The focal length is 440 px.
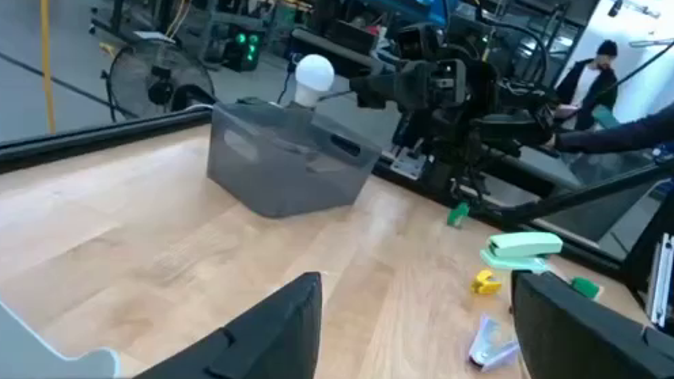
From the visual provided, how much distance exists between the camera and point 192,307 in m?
0.329

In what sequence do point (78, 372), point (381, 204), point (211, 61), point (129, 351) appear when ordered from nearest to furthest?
point (78, 372) < point (129, 351) < point (381, 204) < point (211, 61)

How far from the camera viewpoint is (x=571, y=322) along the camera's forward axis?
0.246 ft

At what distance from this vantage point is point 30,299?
11.43 inches

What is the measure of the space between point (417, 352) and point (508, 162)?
755 millimetres

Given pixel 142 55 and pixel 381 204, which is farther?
pixel 142 55

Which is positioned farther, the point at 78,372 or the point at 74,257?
the point at 74,257

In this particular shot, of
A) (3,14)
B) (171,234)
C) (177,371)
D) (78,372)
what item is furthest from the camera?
(3,14)

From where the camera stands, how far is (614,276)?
2.261 feet

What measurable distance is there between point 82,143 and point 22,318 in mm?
254

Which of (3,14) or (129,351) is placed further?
(3,14)

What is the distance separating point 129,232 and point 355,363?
220 millimetres

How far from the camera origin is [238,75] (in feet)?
16.399

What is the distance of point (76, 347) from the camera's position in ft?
0.878

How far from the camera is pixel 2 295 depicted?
0.287 meters

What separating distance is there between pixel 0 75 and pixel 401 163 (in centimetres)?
296.2

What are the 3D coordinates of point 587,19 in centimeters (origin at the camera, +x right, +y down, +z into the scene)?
(256.9, -174.0, 434.7)

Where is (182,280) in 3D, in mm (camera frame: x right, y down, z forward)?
(-120, 72, 352)

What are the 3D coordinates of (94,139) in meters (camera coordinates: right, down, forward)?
(-0.260, -0.053, 0.499)

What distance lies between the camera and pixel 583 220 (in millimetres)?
1014

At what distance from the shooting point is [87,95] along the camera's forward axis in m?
2.939

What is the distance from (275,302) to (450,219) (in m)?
0.601

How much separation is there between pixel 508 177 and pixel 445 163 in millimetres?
364
